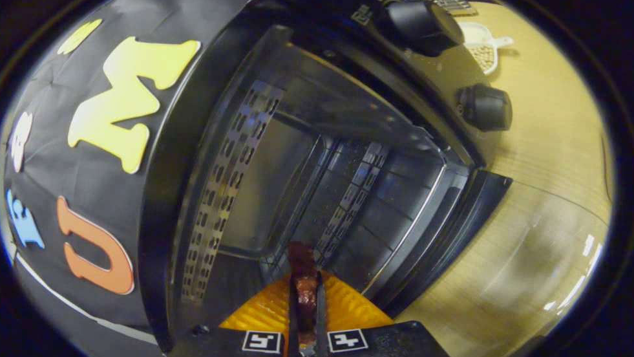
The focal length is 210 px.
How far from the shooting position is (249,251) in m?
0.284

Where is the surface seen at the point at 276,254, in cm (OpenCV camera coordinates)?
(-5.7, 12.2, 27.2)

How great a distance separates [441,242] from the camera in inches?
4.90

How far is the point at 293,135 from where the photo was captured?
275 mm

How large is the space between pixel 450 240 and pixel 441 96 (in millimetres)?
111

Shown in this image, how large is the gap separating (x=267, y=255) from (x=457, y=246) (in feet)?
0.819

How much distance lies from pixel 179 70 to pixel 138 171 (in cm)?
26.4

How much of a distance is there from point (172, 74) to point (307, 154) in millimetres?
376

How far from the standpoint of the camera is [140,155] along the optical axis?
0.316 meters

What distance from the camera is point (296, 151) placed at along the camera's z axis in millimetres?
284

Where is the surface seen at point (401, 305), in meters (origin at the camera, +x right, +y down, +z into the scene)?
(0.070, 0.115, 0.126)

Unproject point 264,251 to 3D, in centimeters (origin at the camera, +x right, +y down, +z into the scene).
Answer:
(-7.9, 12.6, 28.9)

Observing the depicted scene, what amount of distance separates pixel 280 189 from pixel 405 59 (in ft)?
0.827

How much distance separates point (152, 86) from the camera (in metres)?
0.298

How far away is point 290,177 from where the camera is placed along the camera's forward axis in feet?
0.954

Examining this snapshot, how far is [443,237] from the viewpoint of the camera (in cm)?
12.5

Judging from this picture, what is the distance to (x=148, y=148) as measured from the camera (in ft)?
1.058

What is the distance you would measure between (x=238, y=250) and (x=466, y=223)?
0.290m
